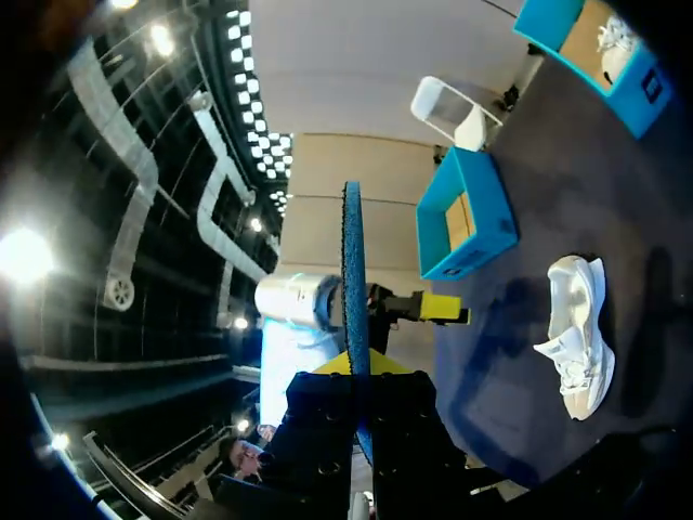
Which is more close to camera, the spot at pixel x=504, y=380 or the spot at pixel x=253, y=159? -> the spot at pixel x=504, y=380
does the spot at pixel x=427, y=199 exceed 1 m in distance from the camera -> no
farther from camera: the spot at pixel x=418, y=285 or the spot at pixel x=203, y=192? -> the spot at pixel x=203, y=192
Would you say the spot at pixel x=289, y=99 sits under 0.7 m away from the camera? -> no
